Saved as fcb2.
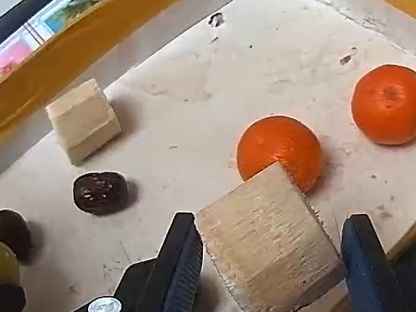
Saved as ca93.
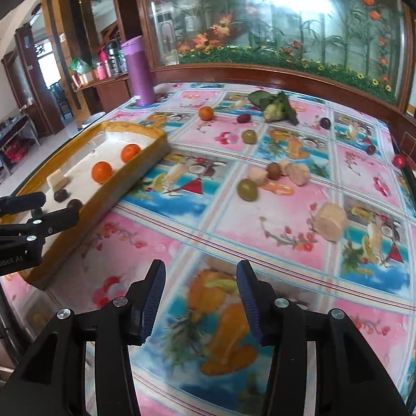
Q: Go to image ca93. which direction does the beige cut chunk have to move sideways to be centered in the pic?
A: left
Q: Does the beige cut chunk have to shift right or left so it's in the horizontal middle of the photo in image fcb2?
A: left
